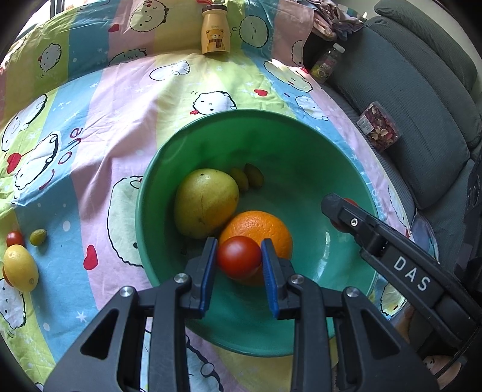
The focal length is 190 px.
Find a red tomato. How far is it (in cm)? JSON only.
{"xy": [239, 256], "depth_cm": 10.7}
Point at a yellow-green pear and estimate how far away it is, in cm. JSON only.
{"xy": [205, 202], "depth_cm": 14.1}
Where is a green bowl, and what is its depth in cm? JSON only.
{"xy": [157, 193], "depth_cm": 12.2}
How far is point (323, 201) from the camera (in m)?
0.135
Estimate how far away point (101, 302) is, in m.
0.117
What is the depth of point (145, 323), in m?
0.062
